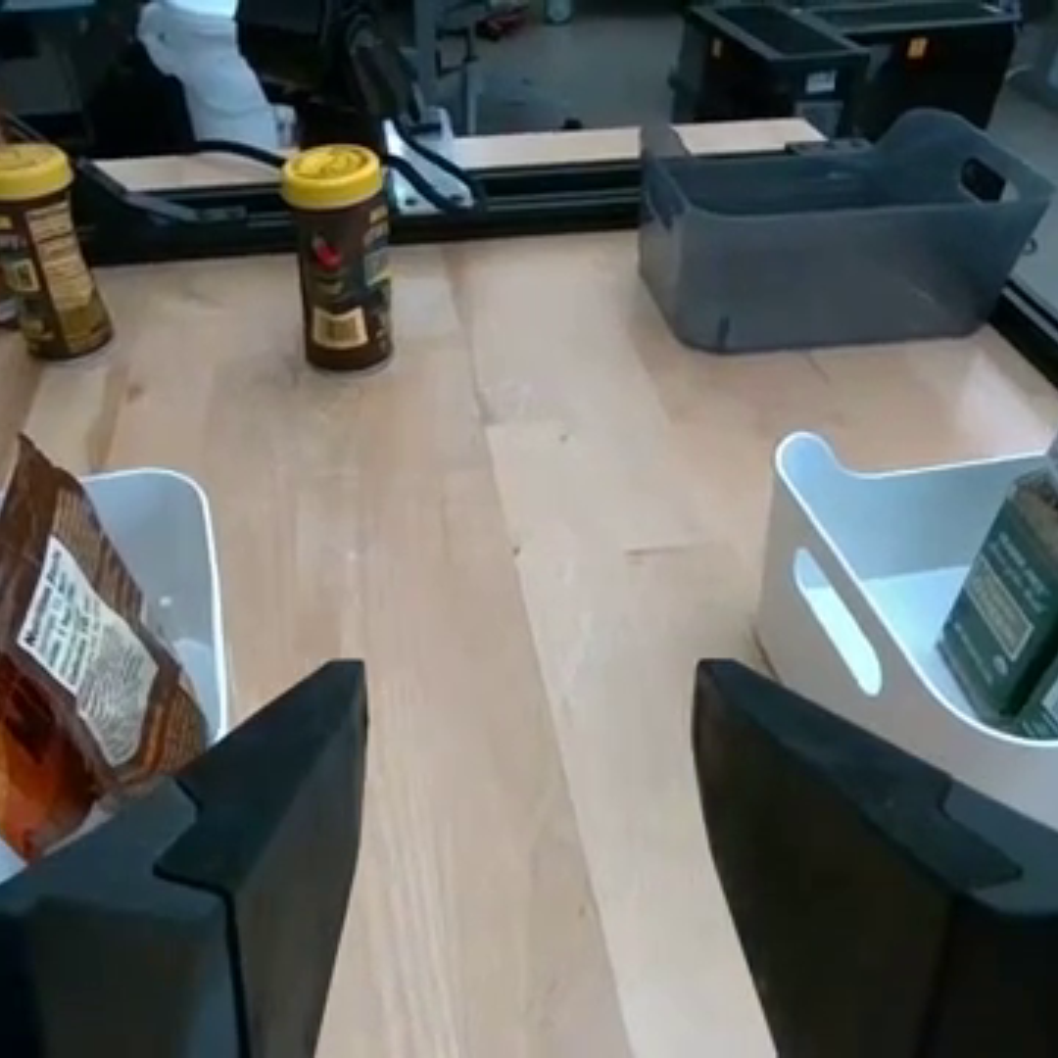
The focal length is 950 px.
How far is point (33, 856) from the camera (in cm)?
28.5
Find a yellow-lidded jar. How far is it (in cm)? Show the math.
Location: (19, 171)
Edges: (14, 145), (67, 356)
Apparent size = sqrt((67 - 14)^2 + (356 - 145)^2) = 218 px
Real size: about 10.9 cm
Depth = focal length * real size / apparent size = 950 * 10.9 / 218 = 47.5 cm
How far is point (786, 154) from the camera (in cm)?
64.1
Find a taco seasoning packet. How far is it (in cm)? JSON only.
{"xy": [72, 659], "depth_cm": 25.0}
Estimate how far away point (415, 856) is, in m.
0.307
